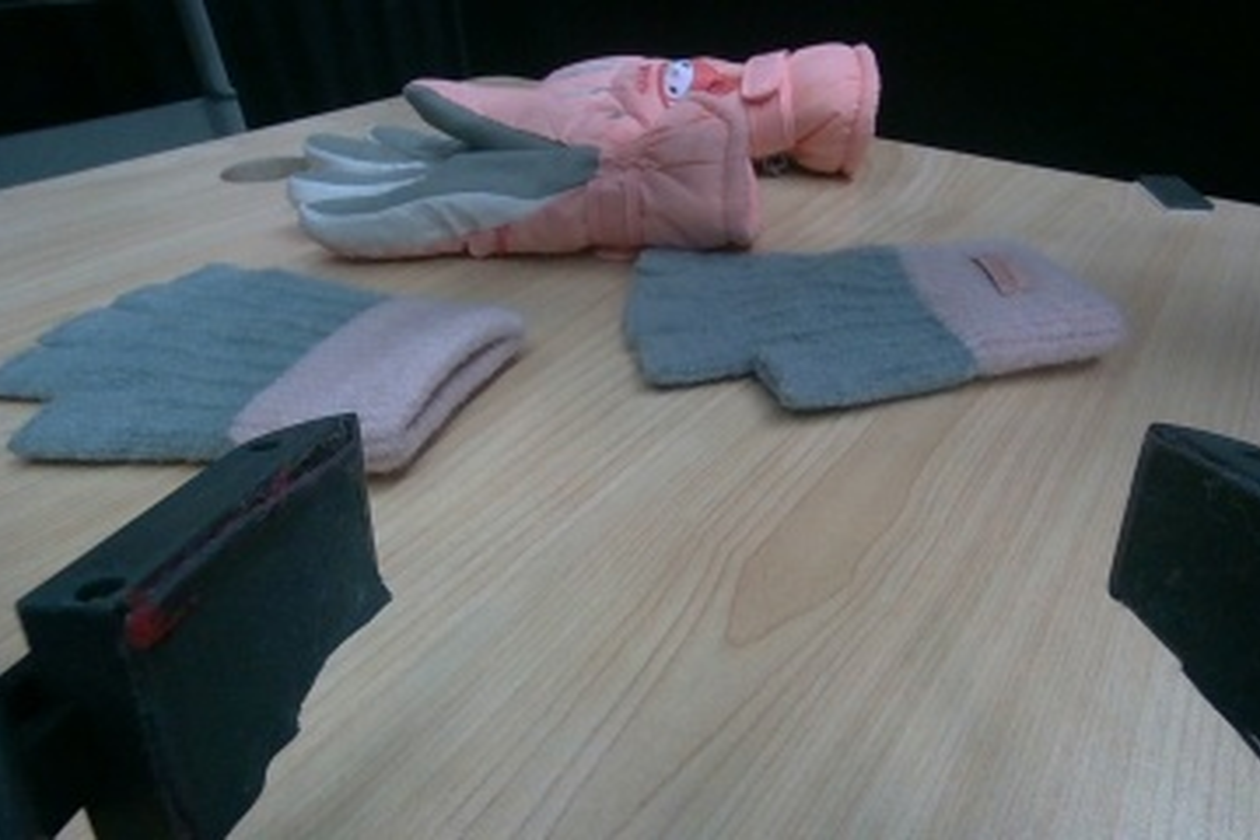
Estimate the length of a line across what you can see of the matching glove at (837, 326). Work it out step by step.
Actual size ≈ 16.2 cm
Endpoints: (628, 331), (1121, 320)
Size in pixels = √((1121 - 628)² + (331 - 320)²) = 493 px
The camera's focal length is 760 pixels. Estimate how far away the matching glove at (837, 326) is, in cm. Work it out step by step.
Distance = focal length · actual size / size in pixels = 760 · 16.2 / 493 = 25.0 cm
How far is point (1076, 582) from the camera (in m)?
0.173
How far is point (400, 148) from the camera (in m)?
0.351
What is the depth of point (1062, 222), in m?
0.361
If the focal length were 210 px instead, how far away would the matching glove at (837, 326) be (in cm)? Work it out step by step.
Distance = focal length · actual size / size in pixels = 210 · 16.2 / 493 = 6.9 cm
